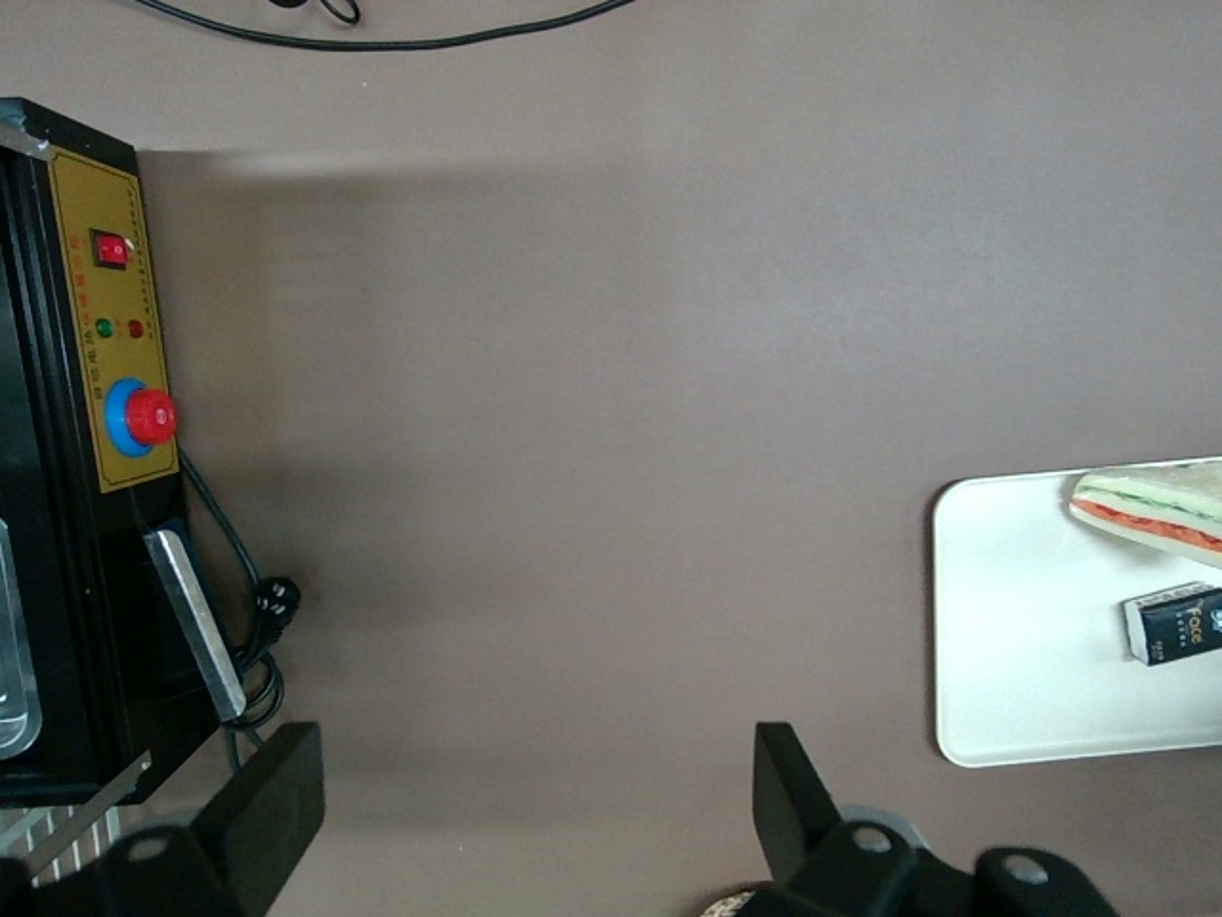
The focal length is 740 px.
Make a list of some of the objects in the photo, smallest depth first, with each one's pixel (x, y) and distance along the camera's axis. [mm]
1. sandwich: [1177, 509]; 533 mm
2. black power cord: [275, 600]; 575 mm
3. small black box: [1182, 621]; 601 mm
4. white rectangular tray: [1033, 660]; 632 mm

